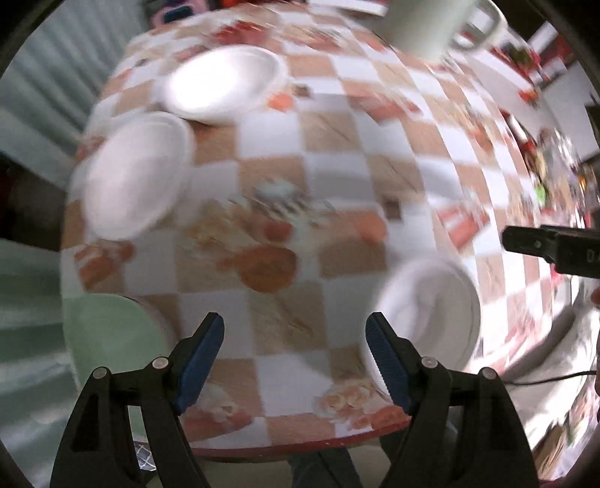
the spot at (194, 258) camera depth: 196 mm
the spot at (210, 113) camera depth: 202 mm
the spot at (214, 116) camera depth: 201 mm
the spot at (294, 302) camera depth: 196 mm
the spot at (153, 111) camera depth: 217 mm
